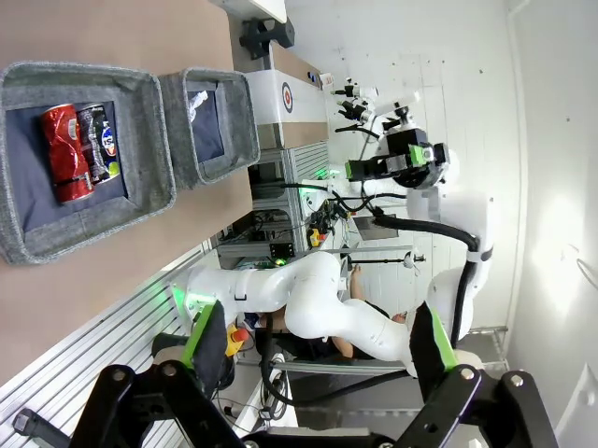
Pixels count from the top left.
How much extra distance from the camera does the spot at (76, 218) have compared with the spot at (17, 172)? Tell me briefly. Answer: 0.10 m behind.
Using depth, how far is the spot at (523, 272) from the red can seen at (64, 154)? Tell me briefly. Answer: approx 3.76 m
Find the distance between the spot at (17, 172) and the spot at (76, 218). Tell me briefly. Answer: Approximately 0.12 m.
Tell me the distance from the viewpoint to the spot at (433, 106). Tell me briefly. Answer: Looks like 2.94 m.
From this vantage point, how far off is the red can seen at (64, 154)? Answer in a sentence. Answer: It's 0.34 m away.
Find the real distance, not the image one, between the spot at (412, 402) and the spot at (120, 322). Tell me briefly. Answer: Best guess: 2.99 m.
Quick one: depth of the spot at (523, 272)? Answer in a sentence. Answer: It's roughly 3.00 m from the lens.
